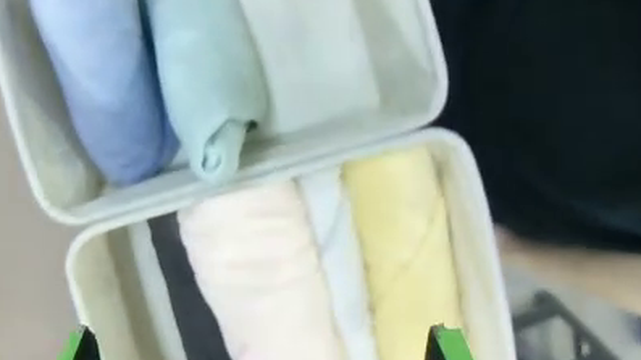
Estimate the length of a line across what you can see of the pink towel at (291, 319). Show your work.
True size ≈ 7.5 cm
Opposite edges: (225, 342), (328, 307)
Size in pixels = √((328 - 225)² + (342 - 307)²) = 109 px
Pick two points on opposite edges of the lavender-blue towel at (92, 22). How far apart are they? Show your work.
True size ≈ 6.9 cm
Opposite edges: (44, 41), (138, 6)
Size in pixels = √((138 - 44)² + (41 - 6)²) = 100 px
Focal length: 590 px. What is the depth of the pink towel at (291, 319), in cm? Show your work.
Depth = focal length × true size / size in pixels = 590 × 7.5 / 109 = 40.6 cm
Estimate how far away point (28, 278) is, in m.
0.51
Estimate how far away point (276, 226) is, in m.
0.38
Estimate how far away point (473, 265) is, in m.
0.42
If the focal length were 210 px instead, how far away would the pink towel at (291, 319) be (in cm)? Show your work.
Depth = focal length × true size / size in pixels = 210 × 7.5 / 109 = 14.4 cm
